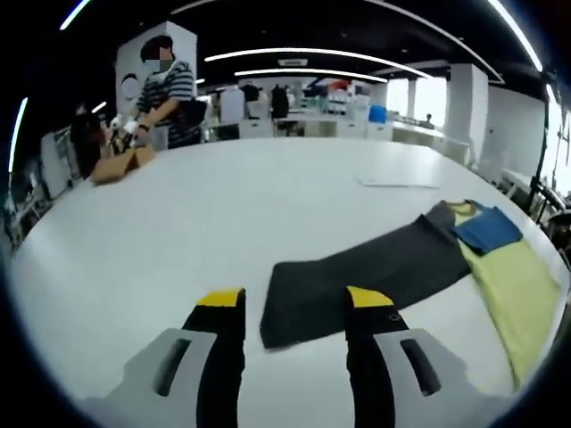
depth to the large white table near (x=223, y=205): 15 in
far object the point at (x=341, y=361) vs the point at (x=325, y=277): The point at (x=325, y=277)
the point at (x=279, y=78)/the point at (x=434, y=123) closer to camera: The point at (x=434, y=123)
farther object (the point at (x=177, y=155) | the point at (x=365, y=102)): The point at (x=365, y=102)
